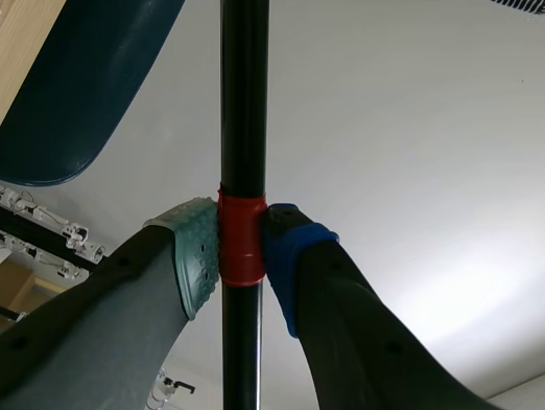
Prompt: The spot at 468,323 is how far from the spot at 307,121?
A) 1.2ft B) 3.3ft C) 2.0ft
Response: B)

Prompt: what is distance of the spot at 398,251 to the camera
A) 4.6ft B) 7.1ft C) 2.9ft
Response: A)

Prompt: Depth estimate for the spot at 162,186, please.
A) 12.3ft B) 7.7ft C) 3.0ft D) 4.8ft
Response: D)

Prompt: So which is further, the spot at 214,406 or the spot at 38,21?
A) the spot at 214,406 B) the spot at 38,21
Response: A)

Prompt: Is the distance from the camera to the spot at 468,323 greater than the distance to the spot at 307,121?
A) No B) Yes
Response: B)

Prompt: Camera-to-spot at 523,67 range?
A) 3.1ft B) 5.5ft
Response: A)

